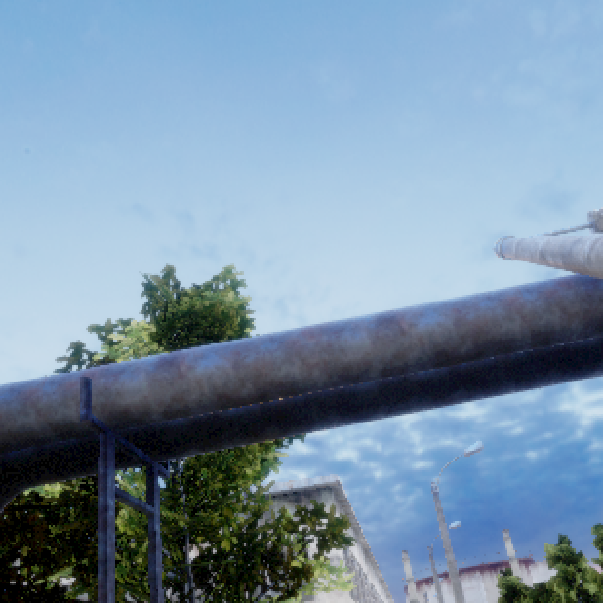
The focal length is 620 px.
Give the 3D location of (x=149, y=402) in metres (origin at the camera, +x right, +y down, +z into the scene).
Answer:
(-1.22, 0.89, 5.29)

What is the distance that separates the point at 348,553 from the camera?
29.0m

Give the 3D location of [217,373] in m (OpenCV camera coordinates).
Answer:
(-0.66, 0.64, 5.24)

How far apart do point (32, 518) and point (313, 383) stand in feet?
23.1

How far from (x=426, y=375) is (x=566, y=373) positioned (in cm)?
140

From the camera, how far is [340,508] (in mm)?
29027

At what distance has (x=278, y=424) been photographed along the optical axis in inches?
237

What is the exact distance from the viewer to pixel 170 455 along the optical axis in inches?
244

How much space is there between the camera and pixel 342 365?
5.16m

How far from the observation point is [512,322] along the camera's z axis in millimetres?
5031

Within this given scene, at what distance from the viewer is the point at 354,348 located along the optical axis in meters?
5.15

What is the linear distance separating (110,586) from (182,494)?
342 cm

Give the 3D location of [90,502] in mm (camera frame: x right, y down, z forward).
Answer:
(-3024, 3025, 9300)

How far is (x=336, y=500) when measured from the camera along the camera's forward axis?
27.8m

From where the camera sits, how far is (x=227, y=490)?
8.46 m

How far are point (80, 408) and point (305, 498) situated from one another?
22.5m

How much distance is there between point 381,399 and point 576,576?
53.4m
